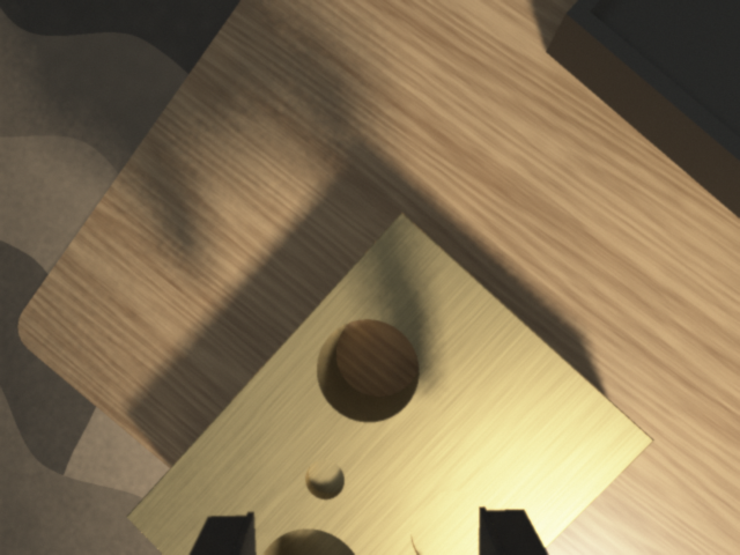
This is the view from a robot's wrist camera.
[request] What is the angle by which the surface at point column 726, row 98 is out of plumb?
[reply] ~90°
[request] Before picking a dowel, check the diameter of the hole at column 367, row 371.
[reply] ~4 centimeters
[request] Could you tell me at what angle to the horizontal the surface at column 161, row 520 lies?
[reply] ~0°
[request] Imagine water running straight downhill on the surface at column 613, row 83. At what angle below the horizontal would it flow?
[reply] ~90°
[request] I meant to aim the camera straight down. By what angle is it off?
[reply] ~6°
